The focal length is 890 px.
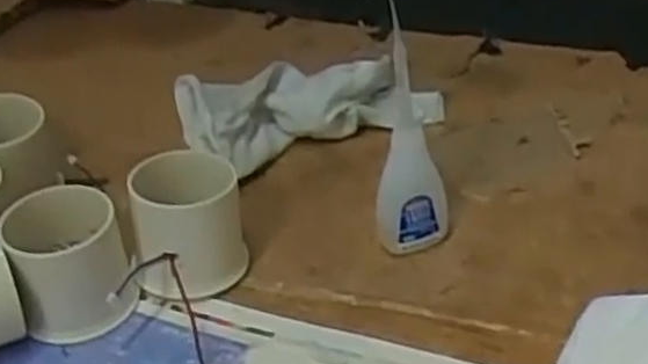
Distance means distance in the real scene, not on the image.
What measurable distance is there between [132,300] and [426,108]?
8.81 inches

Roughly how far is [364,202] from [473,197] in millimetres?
57

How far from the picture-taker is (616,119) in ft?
1.691

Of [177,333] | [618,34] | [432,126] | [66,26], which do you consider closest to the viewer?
[177,333]

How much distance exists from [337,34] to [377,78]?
12.2 cm

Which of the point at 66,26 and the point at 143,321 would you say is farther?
the point at 66,26

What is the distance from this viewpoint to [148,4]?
28.54 inches

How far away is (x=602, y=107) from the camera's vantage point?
0.531 m

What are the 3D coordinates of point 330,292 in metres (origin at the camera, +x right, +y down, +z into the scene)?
(0.003, 0.051, 0.413)

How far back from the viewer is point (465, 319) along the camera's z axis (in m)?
0.391

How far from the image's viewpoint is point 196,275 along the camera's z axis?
0.417 metres

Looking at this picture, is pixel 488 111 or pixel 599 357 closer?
pixel 599 357

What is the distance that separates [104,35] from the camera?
0.667 meters

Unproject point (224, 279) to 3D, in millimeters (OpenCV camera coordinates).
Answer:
(-48, 47, 424)

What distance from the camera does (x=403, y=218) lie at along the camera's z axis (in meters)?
0.424

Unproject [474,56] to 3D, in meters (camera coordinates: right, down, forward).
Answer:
(0.101, -0.085, 0.602)

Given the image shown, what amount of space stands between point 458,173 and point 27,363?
23.8cm

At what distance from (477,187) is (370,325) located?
11.6 centimetres

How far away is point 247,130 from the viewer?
1.657ft

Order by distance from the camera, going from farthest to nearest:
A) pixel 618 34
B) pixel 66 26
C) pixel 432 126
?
pixel 66 26 > pixel 618 34 > pixel 432 126

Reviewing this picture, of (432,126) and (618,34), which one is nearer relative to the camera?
(432,126)

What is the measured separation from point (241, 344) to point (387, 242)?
0.089m

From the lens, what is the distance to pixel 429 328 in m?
0.390
